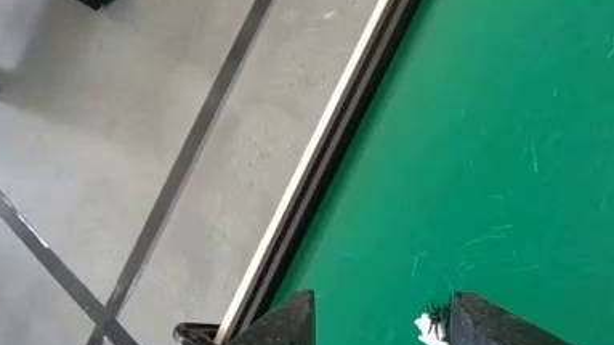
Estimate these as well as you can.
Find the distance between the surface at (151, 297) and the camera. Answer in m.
1.733 meters

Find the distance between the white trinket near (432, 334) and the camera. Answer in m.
0.366 meters

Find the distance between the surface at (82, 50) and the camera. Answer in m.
2.290 meters

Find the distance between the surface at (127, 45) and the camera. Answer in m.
2.130 meters

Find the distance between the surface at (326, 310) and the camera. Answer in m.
0.430 meters

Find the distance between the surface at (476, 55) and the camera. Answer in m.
0.416 meters

